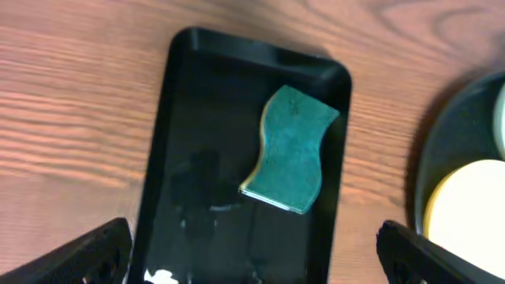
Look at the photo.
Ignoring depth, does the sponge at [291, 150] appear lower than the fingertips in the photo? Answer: no
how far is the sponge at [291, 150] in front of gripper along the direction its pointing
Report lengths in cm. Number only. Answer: 16.0
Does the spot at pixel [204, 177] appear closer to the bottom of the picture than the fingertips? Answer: no
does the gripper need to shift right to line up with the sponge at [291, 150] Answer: yes
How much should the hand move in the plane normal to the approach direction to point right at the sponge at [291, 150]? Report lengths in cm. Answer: right by 3.7 / down by 4.9
